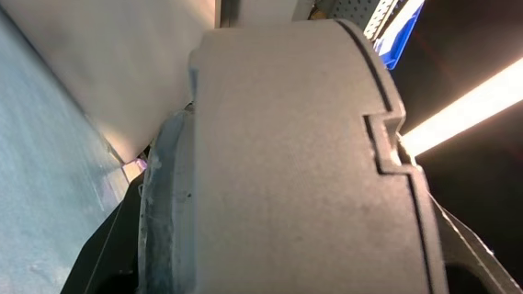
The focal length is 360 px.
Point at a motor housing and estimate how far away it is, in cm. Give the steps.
Pixel: (303, 189)
Edges: (144, 177), (424, 177)
Size in the image = 424 − 144 = 280 px
Real size ≈ 5.2 cm
Depth = focal length × real size ÷ size in the image = 360 × 5.2 ÷ 280 = 6.7 cm
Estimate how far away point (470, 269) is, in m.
0.063
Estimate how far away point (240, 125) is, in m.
0.064
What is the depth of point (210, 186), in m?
0.061
